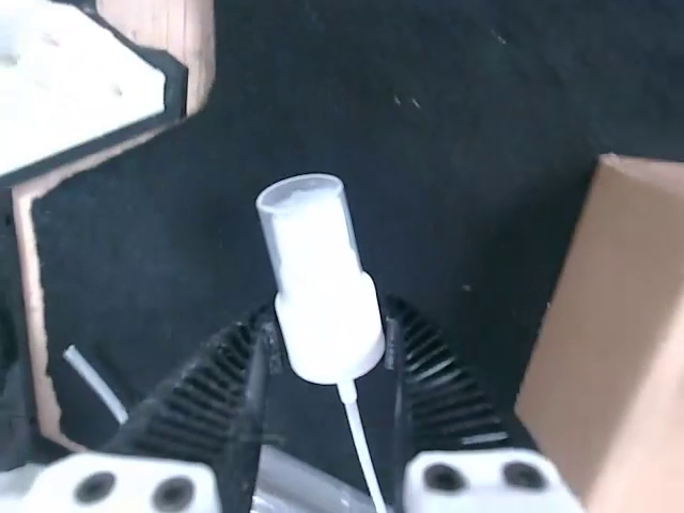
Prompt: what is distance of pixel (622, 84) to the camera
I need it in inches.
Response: 5.4

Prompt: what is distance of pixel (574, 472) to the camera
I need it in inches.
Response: 5.5

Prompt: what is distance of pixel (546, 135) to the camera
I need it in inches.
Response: 5.6

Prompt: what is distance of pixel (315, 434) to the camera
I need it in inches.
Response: 7.2

